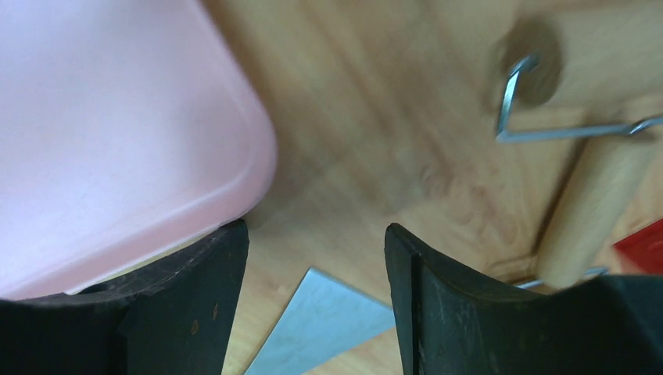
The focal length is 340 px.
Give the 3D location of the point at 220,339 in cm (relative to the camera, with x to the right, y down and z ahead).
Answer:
(-3.7, 5.3, 11.5)

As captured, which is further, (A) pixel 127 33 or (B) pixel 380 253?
(B) pixel 380 253

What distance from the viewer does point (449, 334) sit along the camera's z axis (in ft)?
0.238

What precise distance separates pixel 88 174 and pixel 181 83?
0.171 feet

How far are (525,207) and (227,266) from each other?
0.149 metres

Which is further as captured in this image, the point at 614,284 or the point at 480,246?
the point at 480,246

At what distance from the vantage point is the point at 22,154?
0.380 ft

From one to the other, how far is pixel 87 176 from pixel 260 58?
3.11 inches

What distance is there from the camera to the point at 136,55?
104mm

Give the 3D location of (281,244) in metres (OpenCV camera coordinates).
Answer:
(-0.023, 0.029, 0.161)

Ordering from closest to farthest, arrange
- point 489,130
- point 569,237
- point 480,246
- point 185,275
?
point 185,275, point 489,130, point 569,237, point 480,246

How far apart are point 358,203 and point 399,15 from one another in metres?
0.078

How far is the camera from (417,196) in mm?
157

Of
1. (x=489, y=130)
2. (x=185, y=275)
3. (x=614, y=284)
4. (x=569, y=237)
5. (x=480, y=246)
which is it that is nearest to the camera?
(x=614, y=284)

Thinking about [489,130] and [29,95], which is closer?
[29,95]

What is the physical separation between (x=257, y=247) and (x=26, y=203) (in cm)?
9.1

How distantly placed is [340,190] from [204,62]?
0.241 ft

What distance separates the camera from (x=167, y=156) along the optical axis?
0.125 metres

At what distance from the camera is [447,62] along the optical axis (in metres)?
0.121

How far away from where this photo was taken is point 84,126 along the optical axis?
0.114 m

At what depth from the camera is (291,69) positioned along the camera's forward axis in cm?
11.4

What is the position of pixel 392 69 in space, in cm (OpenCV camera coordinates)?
(2.3, -4.1, 12.0)

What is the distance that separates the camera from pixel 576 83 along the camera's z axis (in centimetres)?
10.1
